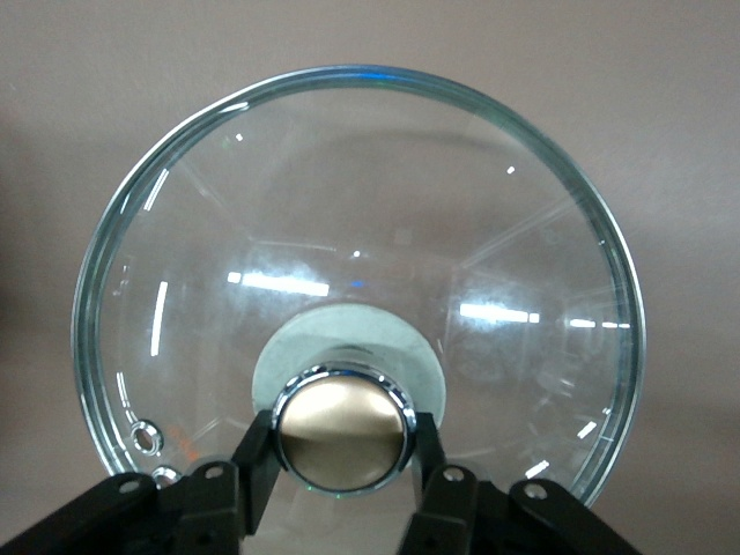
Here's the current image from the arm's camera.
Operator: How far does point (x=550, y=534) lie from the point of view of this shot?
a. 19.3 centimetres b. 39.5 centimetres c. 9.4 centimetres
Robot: c. 9.4 centimetres
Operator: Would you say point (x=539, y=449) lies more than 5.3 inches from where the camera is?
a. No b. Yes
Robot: b. Yes
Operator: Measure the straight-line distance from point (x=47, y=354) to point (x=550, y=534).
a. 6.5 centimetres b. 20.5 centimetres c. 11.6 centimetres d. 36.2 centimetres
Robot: d. 36.2 centimetres
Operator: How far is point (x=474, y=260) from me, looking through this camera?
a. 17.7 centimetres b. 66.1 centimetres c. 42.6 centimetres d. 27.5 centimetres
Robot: d. 27.5 centimetres
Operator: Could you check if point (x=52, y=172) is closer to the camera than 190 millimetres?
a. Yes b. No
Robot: b. No
